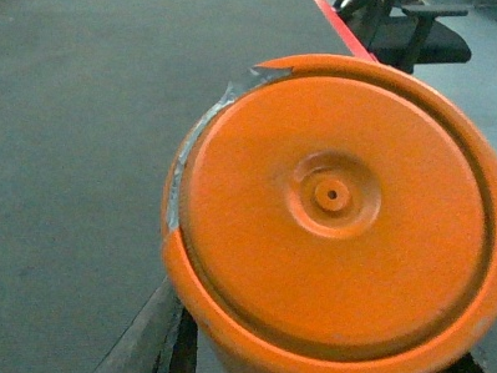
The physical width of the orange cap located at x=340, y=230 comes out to 1.8 inches.
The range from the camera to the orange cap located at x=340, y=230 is 2.5 inches.
